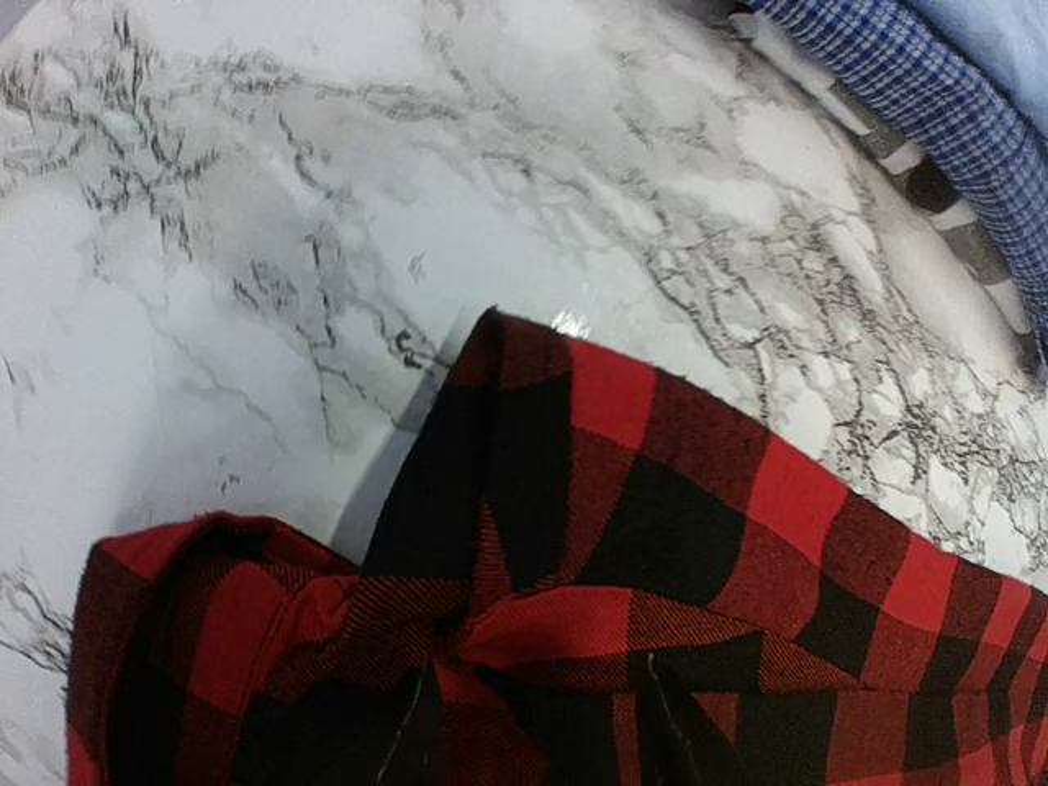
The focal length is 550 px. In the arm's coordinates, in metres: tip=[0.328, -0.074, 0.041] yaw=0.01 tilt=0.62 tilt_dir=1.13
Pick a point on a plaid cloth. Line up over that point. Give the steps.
Plaid cloth: at (613, 588)
Spot straight below the gripper: (519, 666)
Gap right in the picture ≈ 0.018 m
Gap up in the picture ≈ 0.017 m
Picture right, in the arm's axes = (cos(yaw), sin(yaw)) = (cos(0.01), sin(0.01)) = (1.000, 0.010)
Picture up, in the arm's axes = (-sin(yaw), cos(yaw)) = (-0.010, 1.000)
Move = gap right × picture right + gap up × picture up = 0.018 × (1.000, 0.010) + 0.017 × (-0.010, 1.000) = (0.018, 0.017) m
Target = tip + move = (0.328, -0.074) + (0.018, 0.017) = (0.346, -0.057) m
Length of the move = √(0.018² + 0.017²) = 0.025 m
Lined up before moving (within 0.02 m)? 0.025 ≥ 0.02, so no
